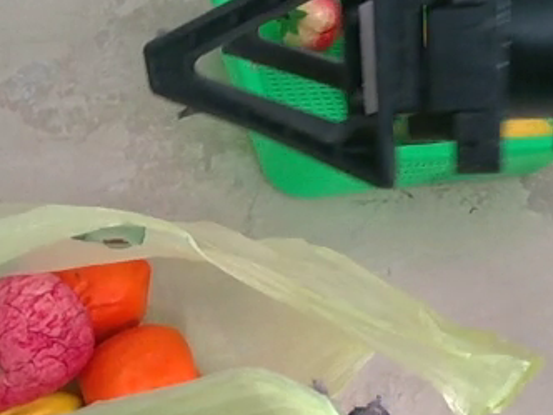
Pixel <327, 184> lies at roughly 0.518 m from the camera.
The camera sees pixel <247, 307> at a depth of 0.447 m.
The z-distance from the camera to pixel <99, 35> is 0.586 m.
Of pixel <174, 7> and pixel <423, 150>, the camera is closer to pixel <423, 150>.
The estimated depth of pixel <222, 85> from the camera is 0.191 m.
